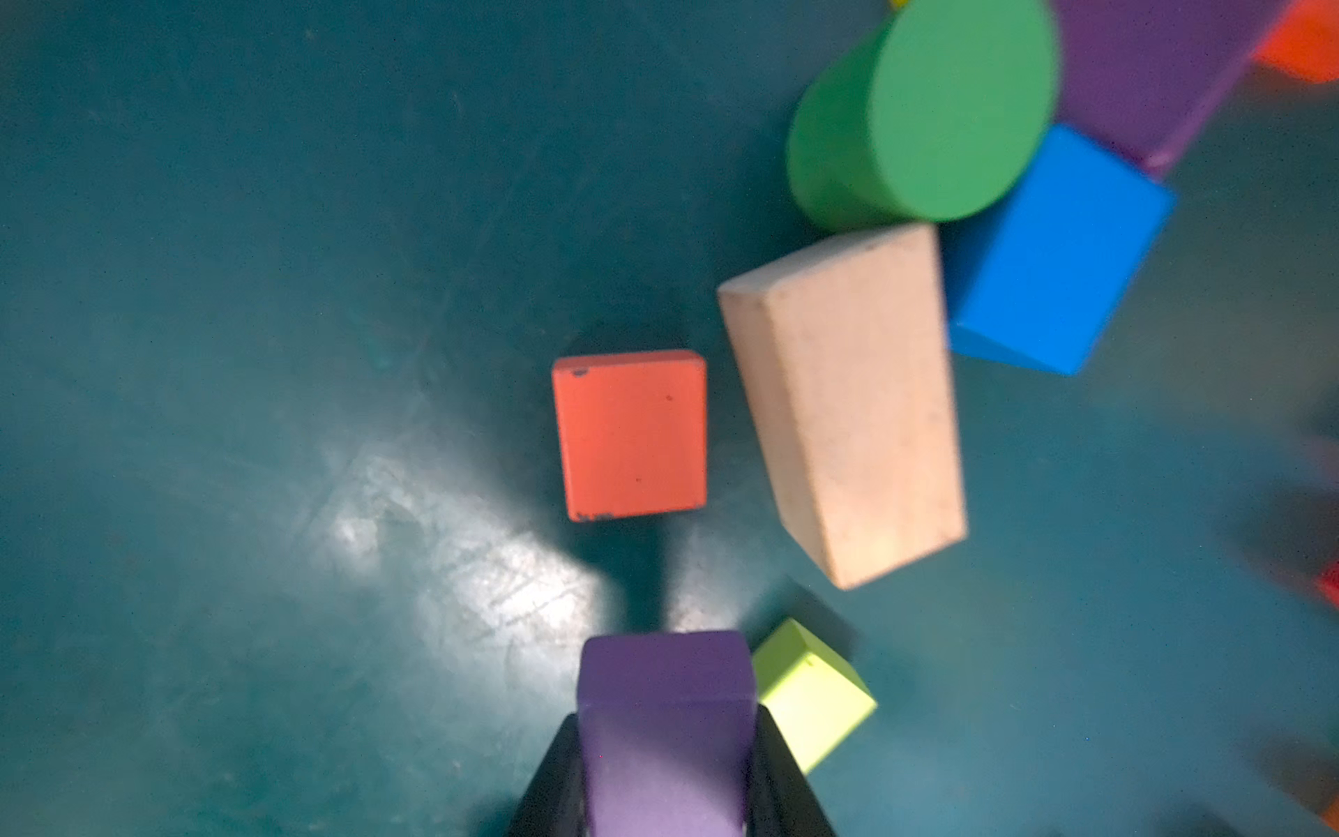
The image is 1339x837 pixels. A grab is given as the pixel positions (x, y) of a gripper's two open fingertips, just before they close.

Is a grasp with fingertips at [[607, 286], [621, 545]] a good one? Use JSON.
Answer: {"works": true}

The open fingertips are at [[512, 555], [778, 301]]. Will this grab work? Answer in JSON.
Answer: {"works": false, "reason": "blocked"}

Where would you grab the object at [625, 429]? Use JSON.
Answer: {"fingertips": [[573, 243], [690, 555]]}

